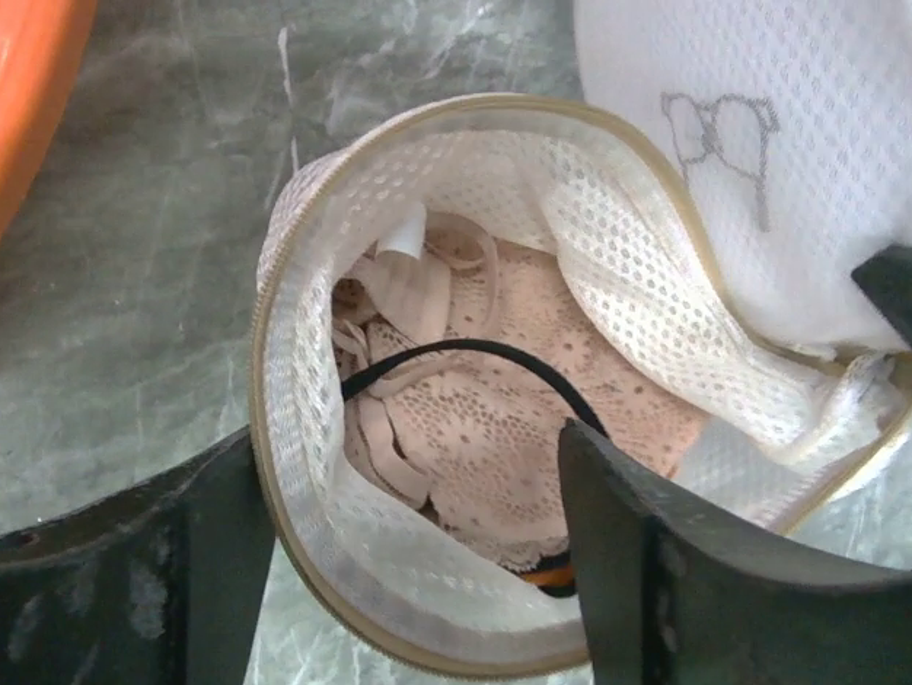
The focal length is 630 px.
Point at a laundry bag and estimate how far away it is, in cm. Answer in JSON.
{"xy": [547, 261], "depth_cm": 20.5}
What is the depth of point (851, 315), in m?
0.161
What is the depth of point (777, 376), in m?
0.184
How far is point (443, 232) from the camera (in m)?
0.196
